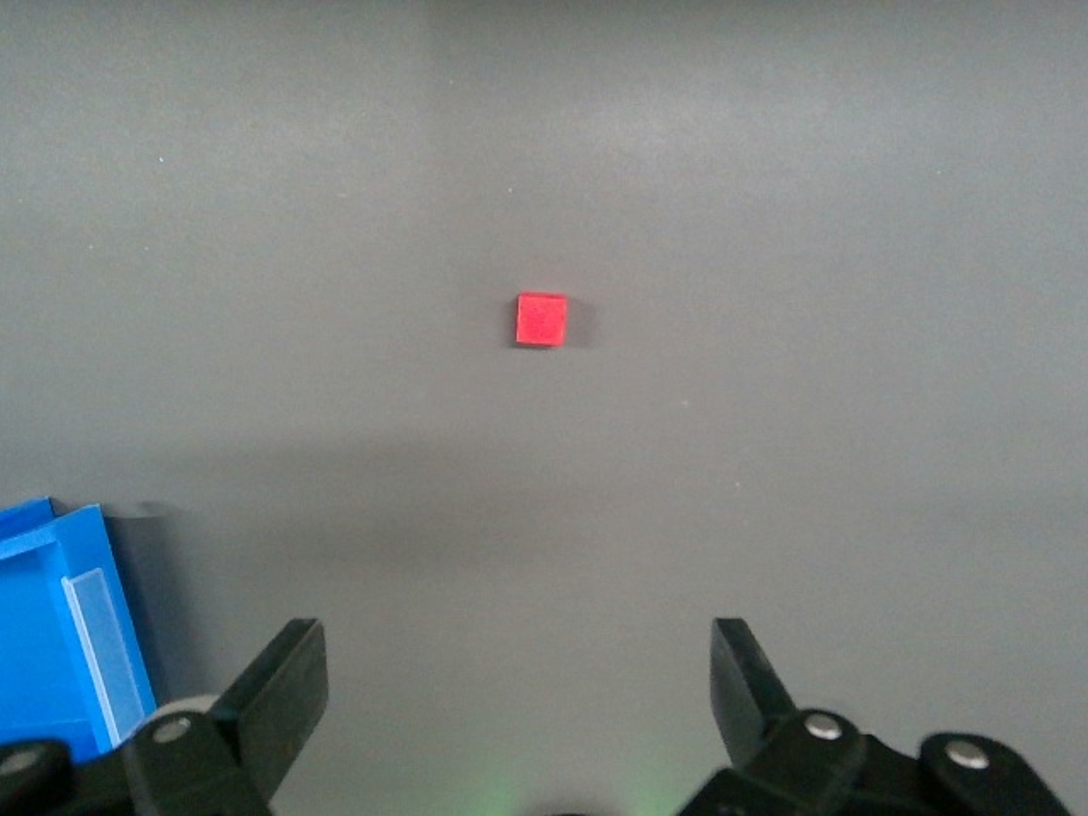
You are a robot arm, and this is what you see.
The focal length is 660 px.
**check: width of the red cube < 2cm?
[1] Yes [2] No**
[2]

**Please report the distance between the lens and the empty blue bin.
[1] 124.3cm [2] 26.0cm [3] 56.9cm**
[3]

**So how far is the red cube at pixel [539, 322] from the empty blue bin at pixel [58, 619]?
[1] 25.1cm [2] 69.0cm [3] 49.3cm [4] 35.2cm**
[3]

